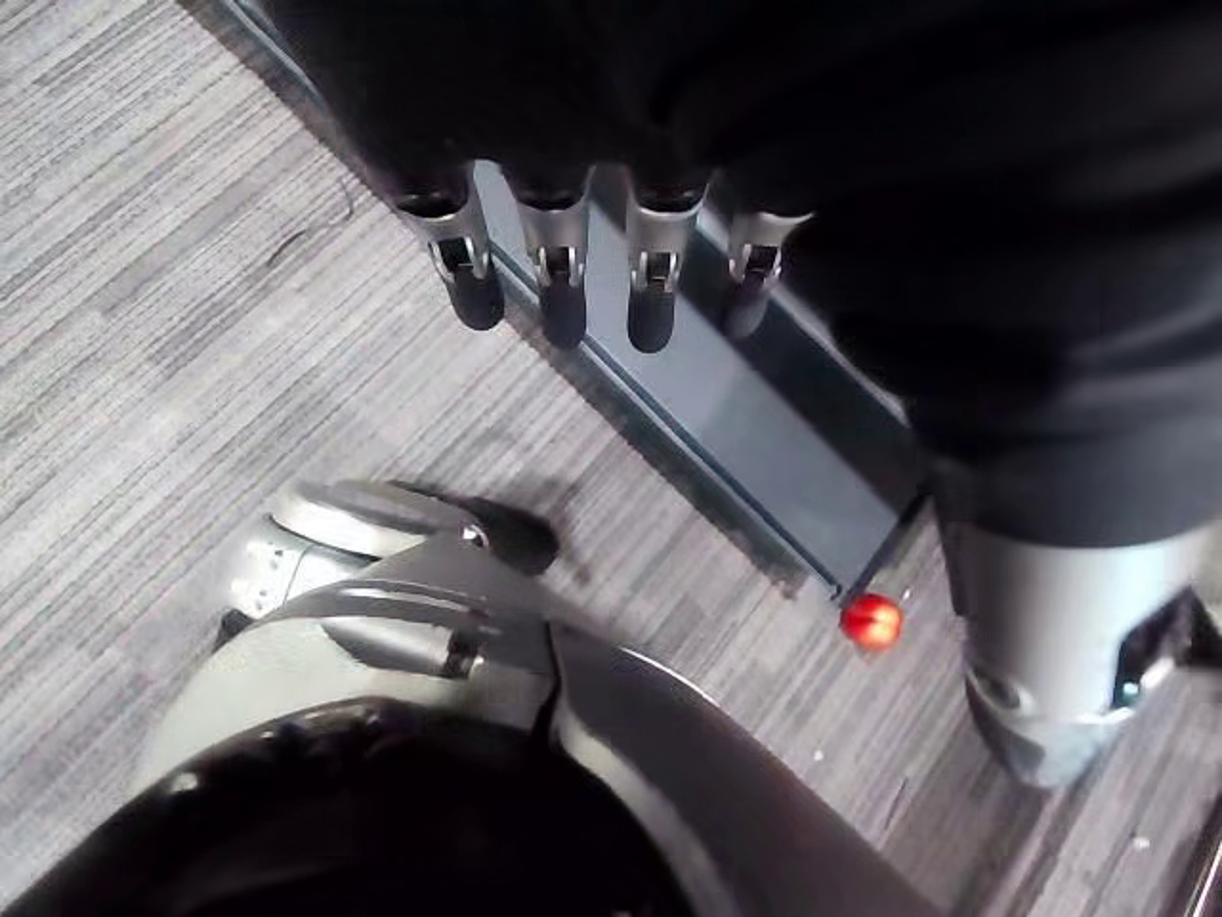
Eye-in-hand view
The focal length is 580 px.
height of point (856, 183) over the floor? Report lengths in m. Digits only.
0.538
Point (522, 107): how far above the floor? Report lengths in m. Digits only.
0.518
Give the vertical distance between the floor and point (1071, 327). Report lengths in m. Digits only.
0.542
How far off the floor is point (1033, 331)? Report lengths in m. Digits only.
0.540
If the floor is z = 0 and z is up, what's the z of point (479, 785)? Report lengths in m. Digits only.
0.451
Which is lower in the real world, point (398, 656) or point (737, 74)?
point (398, 656)
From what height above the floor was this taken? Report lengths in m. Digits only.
0.589
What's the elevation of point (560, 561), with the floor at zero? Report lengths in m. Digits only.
0.000
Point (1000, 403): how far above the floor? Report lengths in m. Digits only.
0.532
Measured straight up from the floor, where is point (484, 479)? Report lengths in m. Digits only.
0.000
